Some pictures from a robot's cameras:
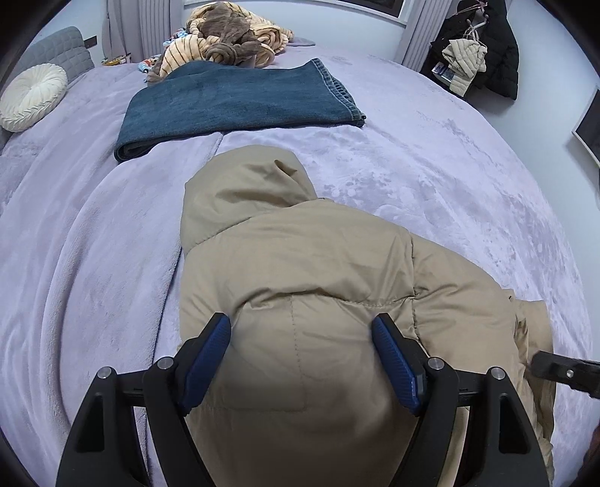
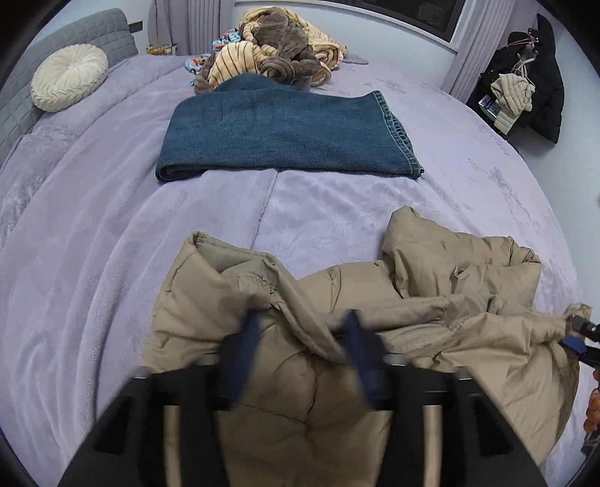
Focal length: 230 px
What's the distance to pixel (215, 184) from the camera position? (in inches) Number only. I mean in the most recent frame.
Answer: 10.6
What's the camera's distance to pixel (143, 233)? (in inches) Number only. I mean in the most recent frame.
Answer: 8.6
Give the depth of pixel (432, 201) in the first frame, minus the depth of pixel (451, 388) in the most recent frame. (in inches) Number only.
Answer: 8.4
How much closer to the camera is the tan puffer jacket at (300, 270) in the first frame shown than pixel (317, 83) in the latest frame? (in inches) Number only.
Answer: 15.2
